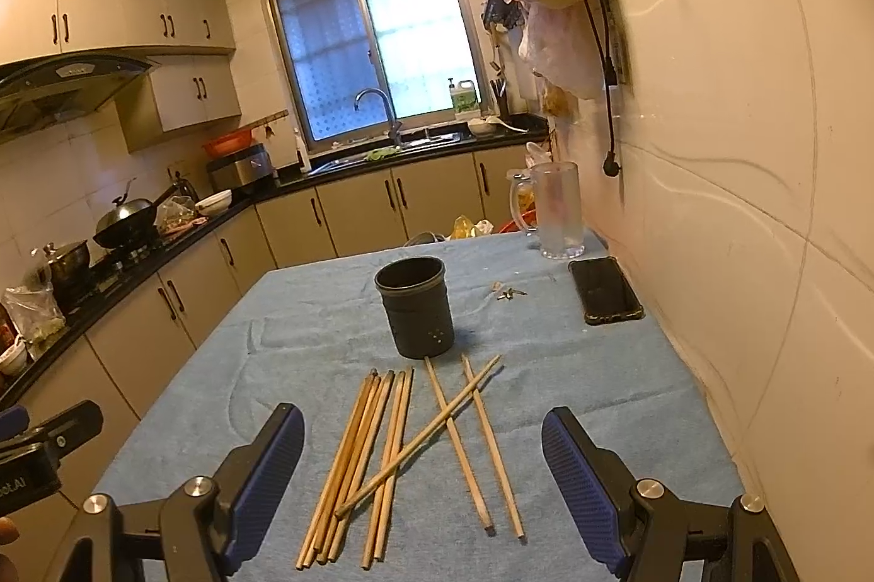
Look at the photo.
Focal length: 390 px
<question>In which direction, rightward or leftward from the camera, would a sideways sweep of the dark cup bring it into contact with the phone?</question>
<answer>Rightward</answer>
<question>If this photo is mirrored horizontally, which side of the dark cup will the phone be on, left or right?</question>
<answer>Left</answer>
